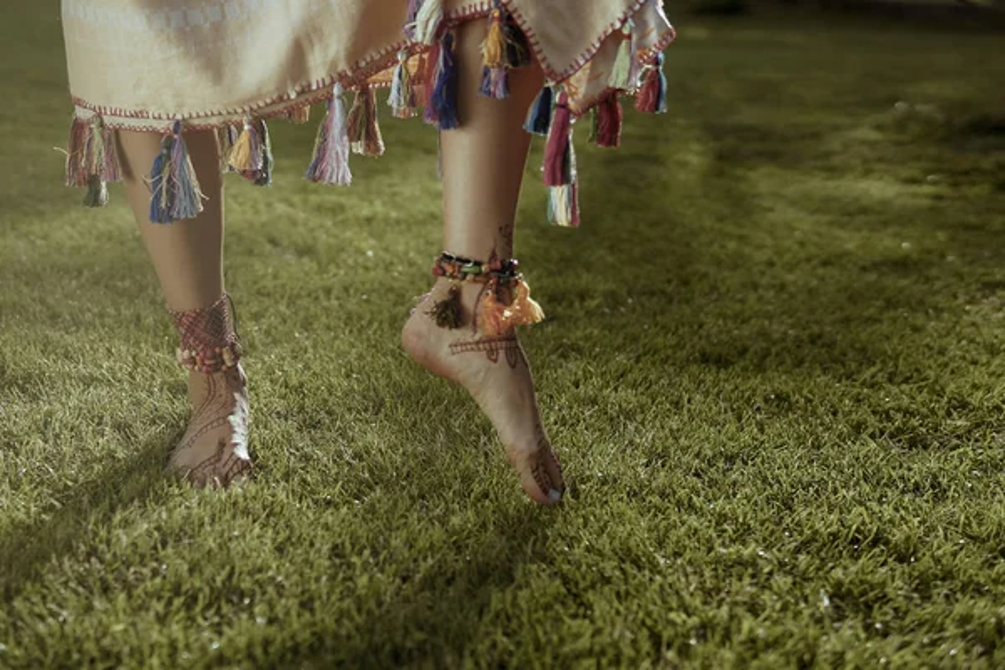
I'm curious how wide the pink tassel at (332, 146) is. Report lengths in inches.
1.3 inches.
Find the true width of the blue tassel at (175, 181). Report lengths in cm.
4.8 centimeters.
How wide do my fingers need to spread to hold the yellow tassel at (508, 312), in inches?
1.8 inches.
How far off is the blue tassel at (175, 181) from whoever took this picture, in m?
1.633 meters.
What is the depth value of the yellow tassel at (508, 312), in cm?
160.5 centimeters.
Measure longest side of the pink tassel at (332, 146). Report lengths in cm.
10.4 centimeters.
